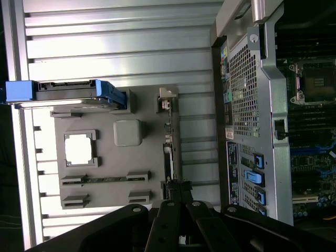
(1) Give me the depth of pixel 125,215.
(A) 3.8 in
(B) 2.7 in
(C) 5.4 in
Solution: A
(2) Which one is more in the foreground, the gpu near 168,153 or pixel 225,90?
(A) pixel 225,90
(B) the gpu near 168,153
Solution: B
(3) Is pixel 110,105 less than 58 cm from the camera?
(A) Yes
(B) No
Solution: A
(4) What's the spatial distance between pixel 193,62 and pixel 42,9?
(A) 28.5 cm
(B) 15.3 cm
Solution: A
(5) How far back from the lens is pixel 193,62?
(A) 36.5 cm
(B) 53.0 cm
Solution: A
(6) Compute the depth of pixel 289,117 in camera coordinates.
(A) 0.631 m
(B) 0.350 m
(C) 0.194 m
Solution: B
